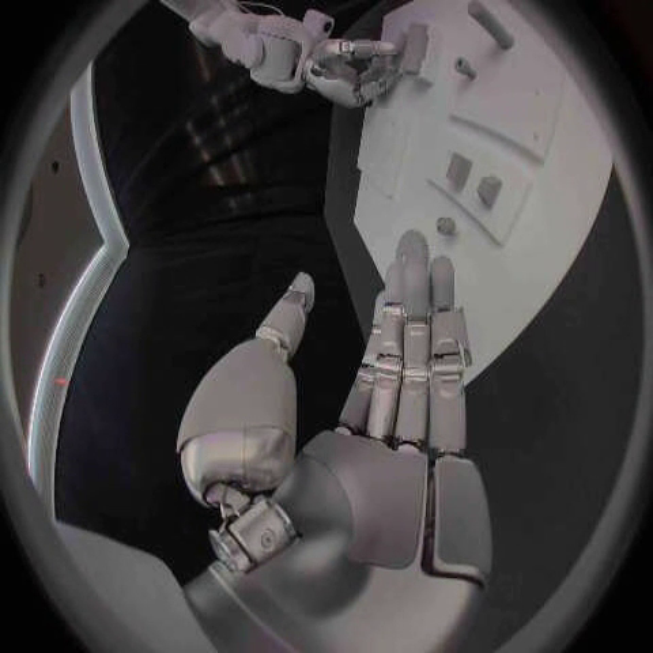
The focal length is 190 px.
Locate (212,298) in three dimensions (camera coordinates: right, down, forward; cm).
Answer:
(-64.7, -12.8, 91.6)

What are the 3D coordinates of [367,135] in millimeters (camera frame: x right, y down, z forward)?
(73, -285, 270)

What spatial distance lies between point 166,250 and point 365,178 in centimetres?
152.8

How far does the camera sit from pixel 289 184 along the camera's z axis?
1190 mm

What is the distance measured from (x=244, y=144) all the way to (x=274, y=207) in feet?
1.45

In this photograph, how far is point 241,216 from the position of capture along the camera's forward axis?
1.27 meters

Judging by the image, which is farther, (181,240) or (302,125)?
(181,240)

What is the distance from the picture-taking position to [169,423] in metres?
0.59

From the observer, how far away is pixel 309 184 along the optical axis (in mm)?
1216

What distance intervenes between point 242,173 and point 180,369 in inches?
43.36

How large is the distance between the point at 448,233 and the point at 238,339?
2.773 feet

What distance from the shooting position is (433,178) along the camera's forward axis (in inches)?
6.47

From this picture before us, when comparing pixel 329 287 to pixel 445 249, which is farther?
pixel 329 287

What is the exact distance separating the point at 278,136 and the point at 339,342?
1133 mm

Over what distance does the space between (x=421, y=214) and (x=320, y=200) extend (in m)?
1.26

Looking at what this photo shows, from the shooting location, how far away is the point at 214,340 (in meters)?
0.81

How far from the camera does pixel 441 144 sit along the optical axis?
13.8 cm

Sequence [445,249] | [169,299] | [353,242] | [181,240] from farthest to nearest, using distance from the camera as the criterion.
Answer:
[181,240]
[169,299]
[353,242]
[445,249]

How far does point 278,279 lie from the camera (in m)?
1.02

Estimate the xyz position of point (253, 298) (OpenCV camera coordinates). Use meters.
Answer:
(-0.403, -0.122, 0.945)

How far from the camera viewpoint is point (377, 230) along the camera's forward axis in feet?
1.05

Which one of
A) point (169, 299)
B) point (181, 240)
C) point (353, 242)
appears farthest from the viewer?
point (181, 240)

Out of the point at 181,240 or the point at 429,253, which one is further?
the point at 181,240
